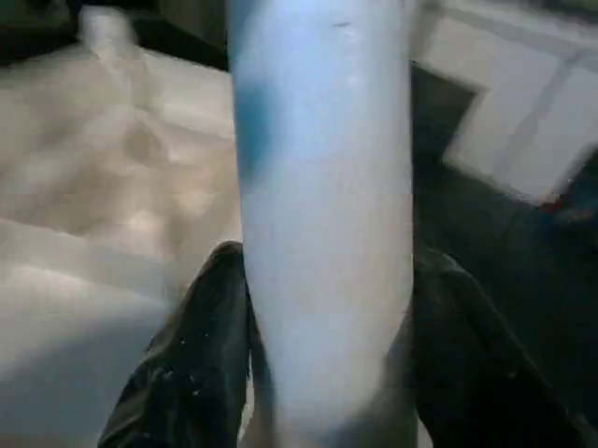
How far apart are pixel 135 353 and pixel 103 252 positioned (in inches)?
3.02

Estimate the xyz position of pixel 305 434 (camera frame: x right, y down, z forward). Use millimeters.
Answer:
(1, 45, 80)

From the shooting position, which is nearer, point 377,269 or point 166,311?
point 377,269

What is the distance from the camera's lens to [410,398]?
82 mm

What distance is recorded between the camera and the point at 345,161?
6.9cm

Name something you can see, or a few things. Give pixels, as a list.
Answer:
- ribbed underside (94, 187)

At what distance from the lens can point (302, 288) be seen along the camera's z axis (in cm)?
7.3

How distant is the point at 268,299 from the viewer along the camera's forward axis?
0.077 metres

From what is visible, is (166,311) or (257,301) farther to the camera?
(166,311)

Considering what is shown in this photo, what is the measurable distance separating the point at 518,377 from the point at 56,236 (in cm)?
26.1

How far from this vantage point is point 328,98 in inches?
2.61

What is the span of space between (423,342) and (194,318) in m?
0.048

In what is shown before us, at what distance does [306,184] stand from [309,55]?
0.076 feet

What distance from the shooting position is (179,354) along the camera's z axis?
0.061 meters

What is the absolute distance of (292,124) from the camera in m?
0.068

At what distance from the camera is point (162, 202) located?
28.4 cm

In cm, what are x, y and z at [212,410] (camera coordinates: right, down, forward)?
(-1.5, 3.1, 6.2)
